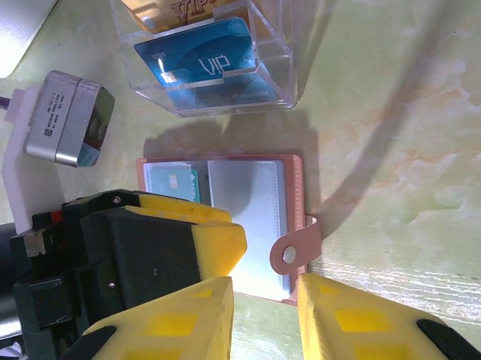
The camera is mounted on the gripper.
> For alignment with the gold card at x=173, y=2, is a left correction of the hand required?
yes
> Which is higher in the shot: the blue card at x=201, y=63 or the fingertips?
the blue card at x=201, y=63
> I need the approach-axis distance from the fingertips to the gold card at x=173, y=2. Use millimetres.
about 143 millimetres
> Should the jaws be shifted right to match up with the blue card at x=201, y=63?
no
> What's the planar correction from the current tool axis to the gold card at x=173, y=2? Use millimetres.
54 millimetres to the left, 84 millimetres up
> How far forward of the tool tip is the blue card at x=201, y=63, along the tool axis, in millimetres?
about 137 millimetres
